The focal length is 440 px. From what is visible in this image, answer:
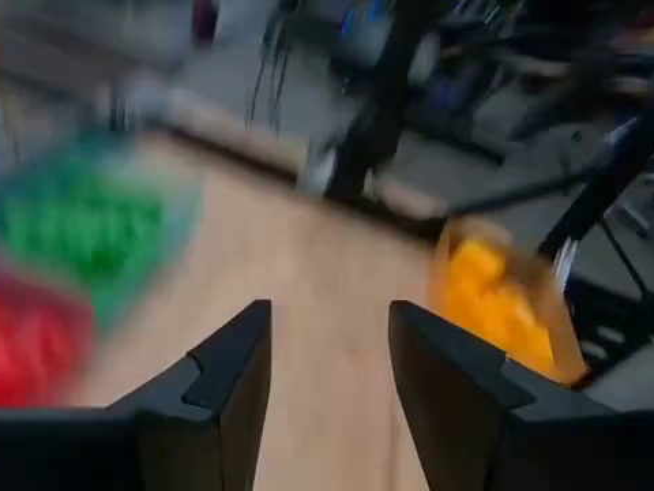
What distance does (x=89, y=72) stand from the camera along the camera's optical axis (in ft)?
8.099

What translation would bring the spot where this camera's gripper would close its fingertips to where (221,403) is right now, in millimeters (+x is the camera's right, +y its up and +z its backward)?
(-16, -3, 47)

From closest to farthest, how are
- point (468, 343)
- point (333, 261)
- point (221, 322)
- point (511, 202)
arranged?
point (468, 343) < point (221, 322) < point (333, 261) < point (511, 202)

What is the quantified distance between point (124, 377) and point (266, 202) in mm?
372

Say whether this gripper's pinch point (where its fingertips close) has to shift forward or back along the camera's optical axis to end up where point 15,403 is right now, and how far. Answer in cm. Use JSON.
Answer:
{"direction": "forward", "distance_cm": 20.4}

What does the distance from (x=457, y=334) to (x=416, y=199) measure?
0.757 metres

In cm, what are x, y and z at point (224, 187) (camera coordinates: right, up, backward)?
(-16.4, 9.1, -68.8)

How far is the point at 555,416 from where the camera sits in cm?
5.7

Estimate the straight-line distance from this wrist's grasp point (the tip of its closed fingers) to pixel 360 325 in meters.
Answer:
0.466

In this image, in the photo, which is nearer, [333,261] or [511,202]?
[333,261]

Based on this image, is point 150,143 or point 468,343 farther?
point 150,143

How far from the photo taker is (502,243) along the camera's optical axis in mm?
746

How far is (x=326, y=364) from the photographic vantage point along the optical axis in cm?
49.8

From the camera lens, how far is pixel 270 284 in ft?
1.847

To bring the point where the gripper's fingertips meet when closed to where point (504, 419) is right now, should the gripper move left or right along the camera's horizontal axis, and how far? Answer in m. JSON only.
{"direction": "right", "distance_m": 0.022}

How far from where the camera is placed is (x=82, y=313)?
38.3cm

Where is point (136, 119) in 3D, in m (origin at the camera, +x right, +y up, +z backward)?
(-0.316, 0.209, -0.709)

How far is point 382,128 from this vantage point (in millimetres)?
655

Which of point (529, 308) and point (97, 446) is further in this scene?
point (529, 308)

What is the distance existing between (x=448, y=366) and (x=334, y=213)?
2.229 ft

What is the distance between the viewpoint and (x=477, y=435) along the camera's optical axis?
66 millimetres

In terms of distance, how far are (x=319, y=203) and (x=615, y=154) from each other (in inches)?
17.29

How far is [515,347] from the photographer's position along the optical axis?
585 millimetres

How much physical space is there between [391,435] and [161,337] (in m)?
0.259

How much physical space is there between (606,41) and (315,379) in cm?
39.6

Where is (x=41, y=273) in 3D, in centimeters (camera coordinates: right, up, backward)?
(-27.0, -2.6, -39.5)

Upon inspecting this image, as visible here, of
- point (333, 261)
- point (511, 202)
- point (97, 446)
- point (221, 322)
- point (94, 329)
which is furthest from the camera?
point (511, 202)
